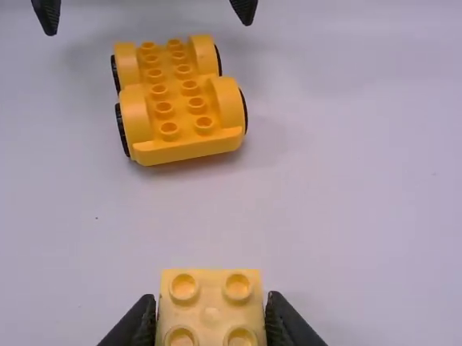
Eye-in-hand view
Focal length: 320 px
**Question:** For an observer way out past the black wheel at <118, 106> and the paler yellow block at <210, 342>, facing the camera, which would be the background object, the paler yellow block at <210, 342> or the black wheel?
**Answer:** The paler yellow block.

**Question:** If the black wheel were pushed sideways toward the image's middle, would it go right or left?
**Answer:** Right.

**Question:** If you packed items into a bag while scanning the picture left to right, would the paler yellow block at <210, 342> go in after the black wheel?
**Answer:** Yes.

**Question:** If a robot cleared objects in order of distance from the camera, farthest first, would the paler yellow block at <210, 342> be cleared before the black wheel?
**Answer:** No.

